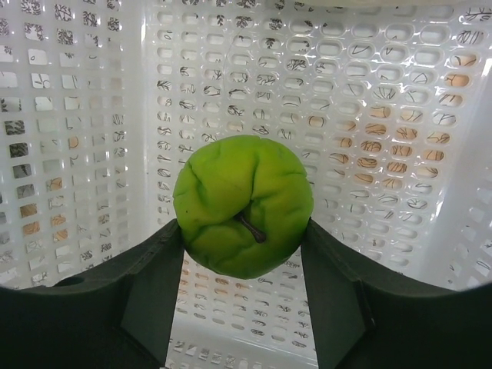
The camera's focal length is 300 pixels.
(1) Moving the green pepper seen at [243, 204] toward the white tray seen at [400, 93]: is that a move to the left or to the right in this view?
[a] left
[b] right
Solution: b
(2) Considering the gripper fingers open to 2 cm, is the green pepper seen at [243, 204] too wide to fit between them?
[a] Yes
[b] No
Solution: a
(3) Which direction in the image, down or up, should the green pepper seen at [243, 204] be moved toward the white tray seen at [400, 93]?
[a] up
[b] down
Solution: a
